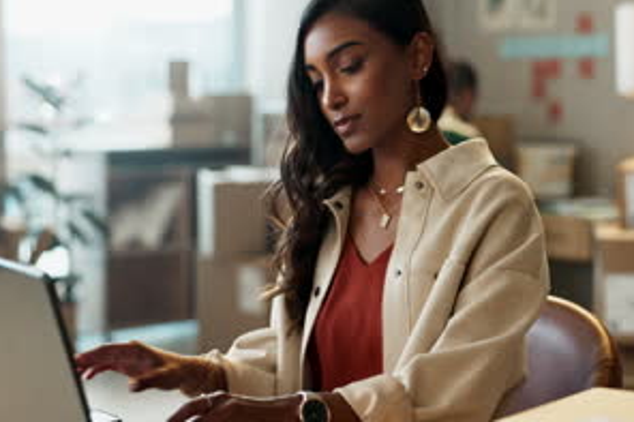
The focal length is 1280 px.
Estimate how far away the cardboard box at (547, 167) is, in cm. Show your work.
Opposite edges: (517, 170), (575, 170)
Real size ≈ 24.1 cm
Size in the image = 575 - 517 = 58 px
Depth = focal length · real size / size in the image = 1280 · 24.1 / 58 = 531.9 cm
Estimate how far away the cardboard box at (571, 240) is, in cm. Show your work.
Opposite edges: (545, 236), (593, 236)
Real size ≈ 18.1 cm
Size in the image = 593 - 545 = 48 px
Depth = focal length · real size / size in the image = 1280 · 18.1 / 48 = 482.7 cm
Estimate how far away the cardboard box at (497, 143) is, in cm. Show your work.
Opposite edges: (480, 115), (515, 171)
Real size ≈ 28.5 cm
Size in the image = √((515 - 480)² + (171 - 115)²) = 66 px
Depth = focal length · real size / size in the image = 1280 · 28.5 / 66 = 552.7 cm
